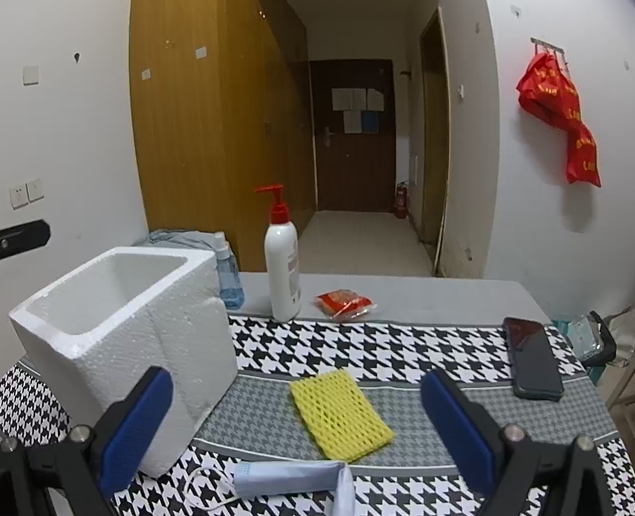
Range to the point at 336,147 (centimetres)? No need to be exact. 369
Range to the point at 287,362 (centimetres)? No need to be exact. 36
Range to the point at 324,479 (centimetres)? No need to be exact. 19
Range to the point at 188,494 (centimetres)? No need to be exact. 19
Range to the point at 466,129 (centimetres)? No need to be exact. 146
Range to the point at 158,79 (centimetres)? No need to be exact. 124
is the point at 454,237 closer than 410 cm to the camera
Yes or no? Yes
How far is the point at 454,237 located from the point at 188,494 (centimetres)? No need to be exact. 192
